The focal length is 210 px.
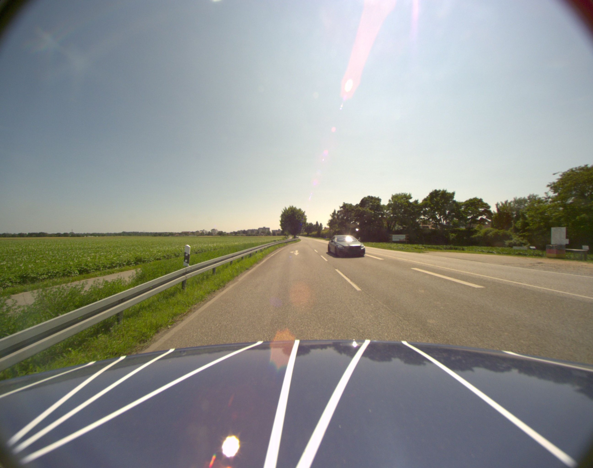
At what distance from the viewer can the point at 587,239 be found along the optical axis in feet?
109

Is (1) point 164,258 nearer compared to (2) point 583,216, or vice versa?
(1) point 164,258

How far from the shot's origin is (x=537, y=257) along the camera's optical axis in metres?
18.2

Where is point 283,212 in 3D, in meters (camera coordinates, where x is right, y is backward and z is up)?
(-4.62, -69.94, 7.95)

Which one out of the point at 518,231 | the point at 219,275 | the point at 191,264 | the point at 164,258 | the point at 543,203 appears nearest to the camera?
the point at 219,275

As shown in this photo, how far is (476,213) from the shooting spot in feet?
180

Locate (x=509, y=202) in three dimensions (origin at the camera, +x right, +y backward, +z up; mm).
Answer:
(56164, -55118, 8888)

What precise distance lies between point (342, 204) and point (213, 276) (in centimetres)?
5499

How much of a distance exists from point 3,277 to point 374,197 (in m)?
59.8

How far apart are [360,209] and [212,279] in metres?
49.8

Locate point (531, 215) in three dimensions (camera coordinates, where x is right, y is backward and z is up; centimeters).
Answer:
(4117, -3662, 370)

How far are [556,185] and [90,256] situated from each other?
61.7 m

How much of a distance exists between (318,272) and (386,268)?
324cm

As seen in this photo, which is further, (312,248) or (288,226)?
(288,226)

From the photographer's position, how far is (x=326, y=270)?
30.7 ft

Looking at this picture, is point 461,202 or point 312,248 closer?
point 312,248

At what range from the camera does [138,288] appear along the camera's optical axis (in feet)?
20.9

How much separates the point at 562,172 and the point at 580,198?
631cm

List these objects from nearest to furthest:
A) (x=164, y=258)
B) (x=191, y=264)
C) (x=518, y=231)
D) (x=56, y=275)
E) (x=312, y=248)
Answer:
(x=191, y=264)
(x=56, y=275)
(x=164, y=258)
(x=312, y=248)
(x=518, y=231)

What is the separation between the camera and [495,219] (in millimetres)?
56673

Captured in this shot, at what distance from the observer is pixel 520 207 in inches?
1892

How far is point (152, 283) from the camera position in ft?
21.4

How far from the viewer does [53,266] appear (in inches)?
417
